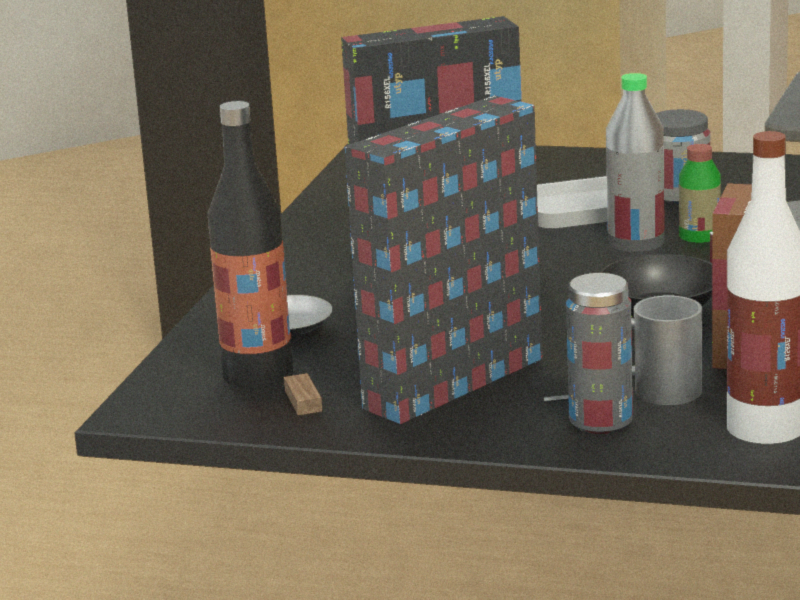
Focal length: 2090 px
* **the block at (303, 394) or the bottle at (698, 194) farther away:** bottle
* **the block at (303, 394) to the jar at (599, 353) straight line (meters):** 0.32
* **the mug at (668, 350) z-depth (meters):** 2.10
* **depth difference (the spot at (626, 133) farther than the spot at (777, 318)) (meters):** 0.49
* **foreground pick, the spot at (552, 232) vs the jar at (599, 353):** jar at (599, 353)
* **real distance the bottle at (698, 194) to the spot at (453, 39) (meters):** 0.37
